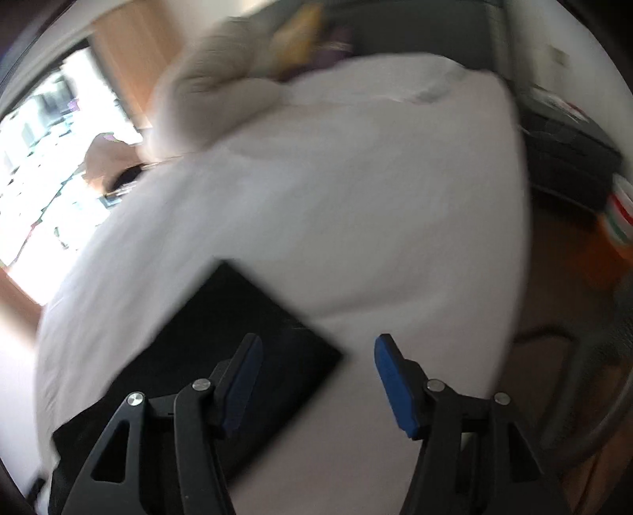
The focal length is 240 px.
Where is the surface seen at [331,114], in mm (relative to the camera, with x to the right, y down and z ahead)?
(37, -421, 556)

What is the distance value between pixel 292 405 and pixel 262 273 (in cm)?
14.2

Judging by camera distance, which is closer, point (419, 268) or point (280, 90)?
point (419, 268)

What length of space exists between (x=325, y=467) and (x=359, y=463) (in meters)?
0.024

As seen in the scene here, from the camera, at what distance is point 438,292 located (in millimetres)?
190

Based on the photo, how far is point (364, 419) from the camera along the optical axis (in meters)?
0.145

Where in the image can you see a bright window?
(52, 159)

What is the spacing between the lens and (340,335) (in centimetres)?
19.1

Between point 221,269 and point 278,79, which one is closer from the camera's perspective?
point 221,269

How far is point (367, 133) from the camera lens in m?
0.414

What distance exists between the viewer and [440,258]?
20.9 centimetres

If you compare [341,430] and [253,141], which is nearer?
[341,430]

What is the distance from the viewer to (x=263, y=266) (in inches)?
10.41

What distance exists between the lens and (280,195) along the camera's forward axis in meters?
0.347

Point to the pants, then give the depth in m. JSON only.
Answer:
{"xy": [221, 307], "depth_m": 0.243}

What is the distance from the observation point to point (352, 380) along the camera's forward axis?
166 mm

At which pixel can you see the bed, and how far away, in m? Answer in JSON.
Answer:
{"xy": [356, 190], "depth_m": 0.303}

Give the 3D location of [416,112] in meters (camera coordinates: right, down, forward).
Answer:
(0.226, -0.366, 0.440)

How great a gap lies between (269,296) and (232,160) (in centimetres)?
45.1

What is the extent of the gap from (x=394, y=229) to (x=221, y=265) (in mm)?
205
